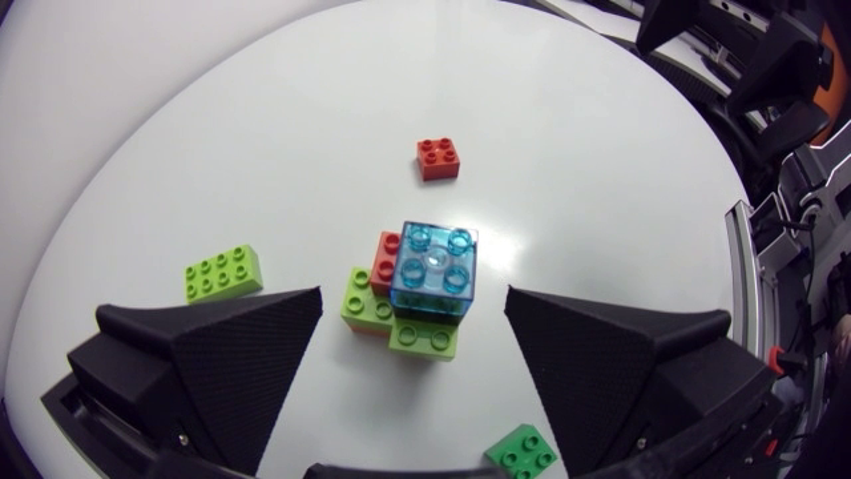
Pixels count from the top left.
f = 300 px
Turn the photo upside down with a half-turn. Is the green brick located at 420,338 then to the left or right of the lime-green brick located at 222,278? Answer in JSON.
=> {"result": "left"}
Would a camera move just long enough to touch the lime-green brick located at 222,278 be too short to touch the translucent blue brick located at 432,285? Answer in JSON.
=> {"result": "no"}
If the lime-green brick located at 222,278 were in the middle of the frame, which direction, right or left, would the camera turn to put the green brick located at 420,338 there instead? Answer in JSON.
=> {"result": "right"}
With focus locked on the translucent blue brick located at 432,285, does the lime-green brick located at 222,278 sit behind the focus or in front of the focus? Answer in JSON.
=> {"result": "behind the focus"}
